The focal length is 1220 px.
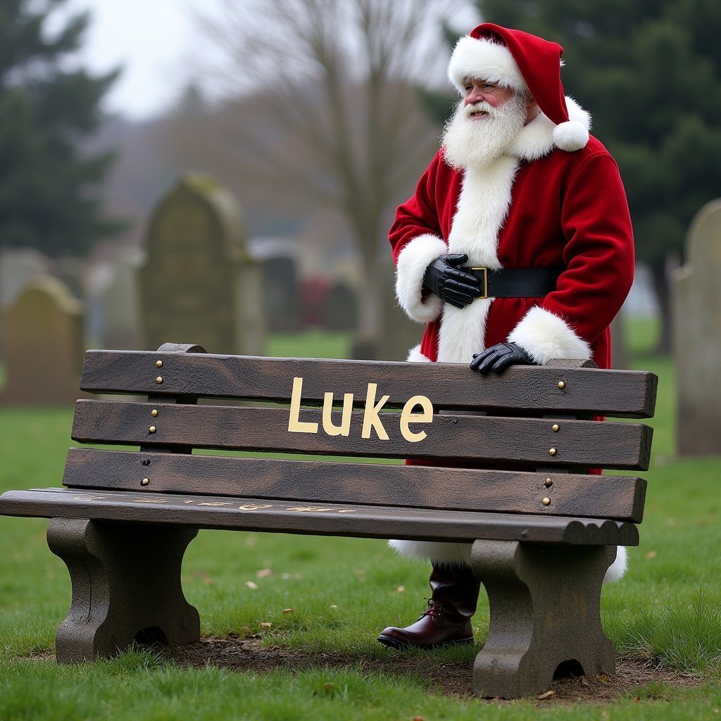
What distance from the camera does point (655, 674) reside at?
386 centimetres

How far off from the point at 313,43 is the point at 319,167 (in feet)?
24.9

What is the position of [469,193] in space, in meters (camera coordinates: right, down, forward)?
(0.38, -0.58, 4.21)

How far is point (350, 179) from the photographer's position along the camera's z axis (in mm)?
26422

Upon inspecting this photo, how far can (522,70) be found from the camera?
402 cm

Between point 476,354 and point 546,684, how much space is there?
1.02m

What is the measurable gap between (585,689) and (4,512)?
187cm

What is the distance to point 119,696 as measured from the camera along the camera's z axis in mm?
3361

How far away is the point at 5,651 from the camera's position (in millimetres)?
4277

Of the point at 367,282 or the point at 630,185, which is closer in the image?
the point at 630,185

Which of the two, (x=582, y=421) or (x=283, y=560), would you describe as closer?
(x=582, y=421)

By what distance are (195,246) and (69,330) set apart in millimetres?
2727

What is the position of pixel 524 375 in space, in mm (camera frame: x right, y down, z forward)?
(496, 46, 3699)

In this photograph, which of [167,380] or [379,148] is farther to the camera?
[379,148]

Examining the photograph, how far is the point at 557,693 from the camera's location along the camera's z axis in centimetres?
353

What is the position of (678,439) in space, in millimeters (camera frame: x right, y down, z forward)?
(2579, 643, 9906)

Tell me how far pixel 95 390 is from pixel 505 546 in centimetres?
168

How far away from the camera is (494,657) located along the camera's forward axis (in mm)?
3414

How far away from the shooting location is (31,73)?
3306 cm

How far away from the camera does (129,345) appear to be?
21844mm

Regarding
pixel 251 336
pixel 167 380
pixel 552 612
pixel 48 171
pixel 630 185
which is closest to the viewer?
pixel 552 612

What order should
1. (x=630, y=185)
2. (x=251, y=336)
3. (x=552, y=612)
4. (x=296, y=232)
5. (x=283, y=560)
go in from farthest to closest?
(x=296, y=232)
(x=630, y=185)
(x=251, y=336)
(x=283, y=560)
(x=552, y=612)

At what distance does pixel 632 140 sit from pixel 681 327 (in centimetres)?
1196
